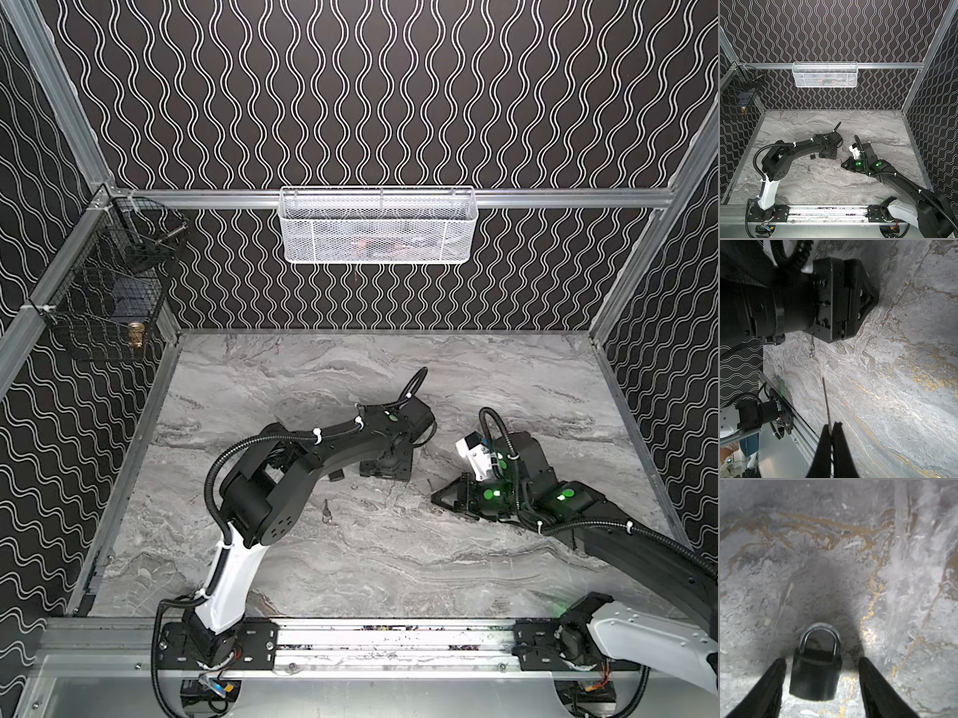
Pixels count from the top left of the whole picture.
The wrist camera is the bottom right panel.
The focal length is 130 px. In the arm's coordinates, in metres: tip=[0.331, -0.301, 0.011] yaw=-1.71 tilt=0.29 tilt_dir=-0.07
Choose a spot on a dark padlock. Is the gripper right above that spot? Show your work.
Dark padlock: at (815, 677)
Spot straight below the gripper: (821, 668)
Gap right in the image ≈ -0.003 m
Gap up in the image ≈ 0.002 m
Image right, in the arm's axes = (cos(yaw), sin(yaw)) = (cos(-1.71), sin(-1.71)) = (-0.139, -0.990)
Image up, in the arm's axes = (-sin(yaw), cos(yaw)) = (0.990, -0.139)
Move = gap right · image right + gap up · image up = -0.003 · (-0.139, -0.990) + 0.002 · (0.990, -0.139) = (0.002, 0.003) m
New position = tip + move = (0.331, -0.301) + (0.002, 0.003) = (0.333, -0.298) m
Distance to move = √(0.002² + 0.003²) = 0.004 m
Lined up (within 0.02 m)? 0.004 < 0.02, so yes
